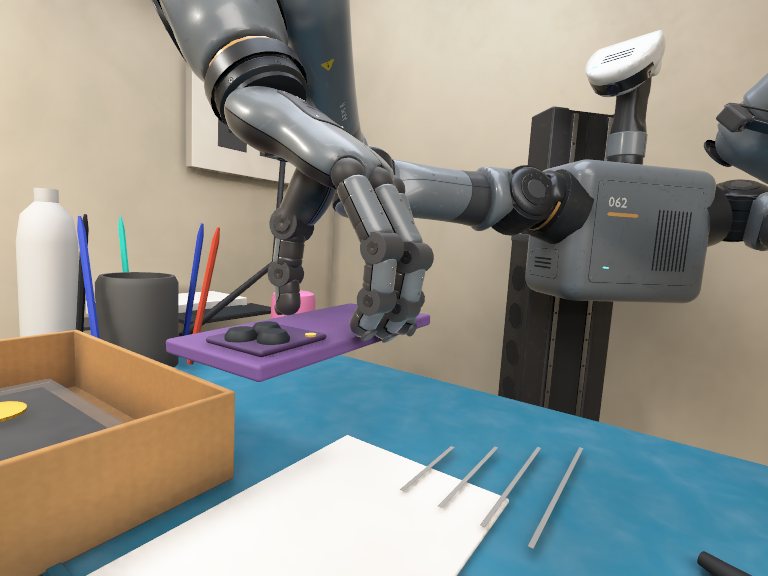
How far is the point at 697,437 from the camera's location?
3.599 ft

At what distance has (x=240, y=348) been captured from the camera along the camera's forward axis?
205 mm

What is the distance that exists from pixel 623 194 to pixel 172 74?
44.37 inches

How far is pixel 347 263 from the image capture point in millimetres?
1707

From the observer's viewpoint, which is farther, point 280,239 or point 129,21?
point 129,21

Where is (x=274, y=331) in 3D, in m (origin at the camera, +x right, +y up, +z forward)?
(-0.054, -0.022, 0.213)

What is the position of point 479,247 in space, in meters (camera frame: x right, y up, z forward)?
(0.308, 0.131, 1.392)

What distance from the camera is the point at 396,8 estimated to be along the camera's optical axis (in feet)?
4.94

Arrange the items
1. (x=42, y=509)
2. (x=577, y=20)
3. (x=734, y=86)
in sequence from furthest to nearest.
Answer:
(x=577, y=20) > (x=734, y=86) > (x=42, y=509)

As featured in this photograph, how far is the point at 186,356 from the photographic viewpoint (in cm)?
21.8

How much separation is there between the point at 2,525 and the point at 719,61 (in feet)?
4.74

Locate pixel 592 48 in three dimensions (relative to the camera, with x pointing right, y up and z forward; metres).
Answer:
(0.567, 0.651, 1.172)

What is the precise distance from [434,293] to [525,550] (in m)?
1.20

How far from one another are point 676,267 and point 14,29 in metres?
1.36

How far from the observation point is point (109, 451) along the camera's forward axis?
29.1 cm

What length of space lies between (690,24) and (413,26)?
812 mm

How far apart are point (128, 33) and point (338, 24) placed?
1.02m

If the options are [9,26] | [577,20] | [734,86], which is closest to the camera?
[9,26]

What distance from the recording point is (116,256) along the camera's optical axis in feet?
3.54

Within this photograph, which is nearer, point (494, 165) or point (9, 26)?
point (9, 26)

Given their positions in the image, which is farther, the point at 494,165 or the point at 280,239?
the point at 494,165

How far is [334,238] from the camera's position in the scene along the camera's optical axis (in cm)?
173.6

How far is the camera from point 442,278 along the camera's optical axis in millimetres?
1475
